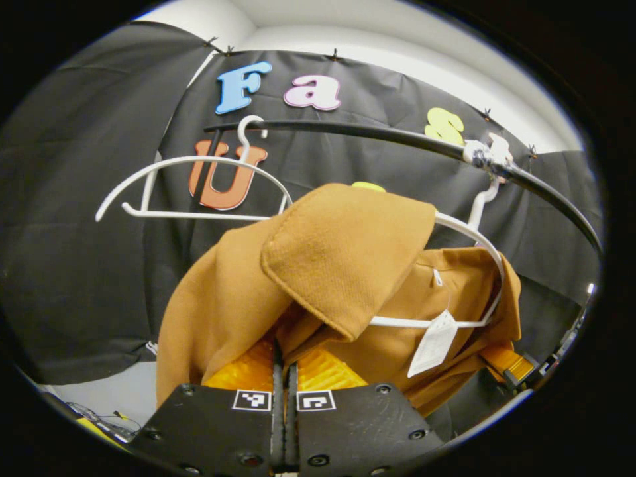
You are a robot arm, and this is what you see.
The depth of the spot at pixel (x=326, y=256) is 3.2 in.
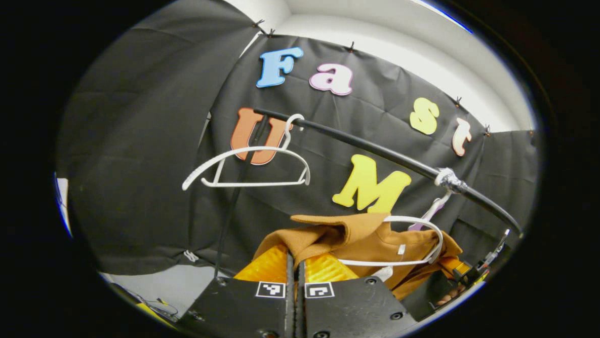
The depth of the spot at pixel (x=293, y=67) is 27.4 in.
